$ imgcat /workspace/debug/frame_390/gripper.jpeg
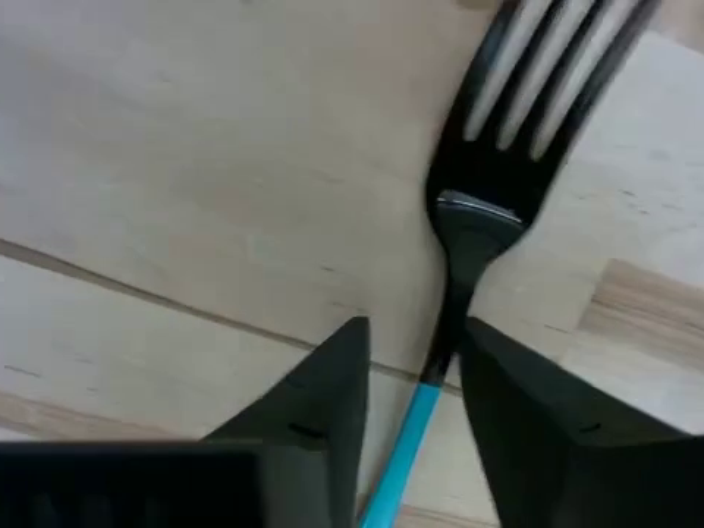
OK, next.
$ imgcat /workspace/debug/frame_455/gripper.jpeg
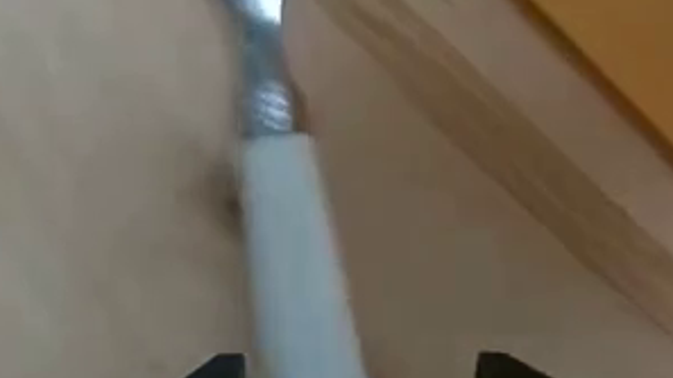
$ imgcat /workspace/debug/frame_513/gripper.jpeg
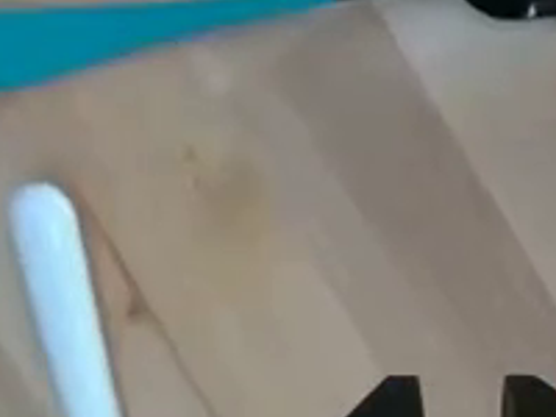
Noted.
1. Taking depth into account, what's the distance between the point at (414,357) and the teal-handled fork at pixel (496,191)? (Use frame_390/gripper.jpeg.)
Best guess: 3.6 cm.
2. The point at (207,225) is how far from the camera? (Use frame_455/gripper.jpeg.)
The depth is 12.6 cm.
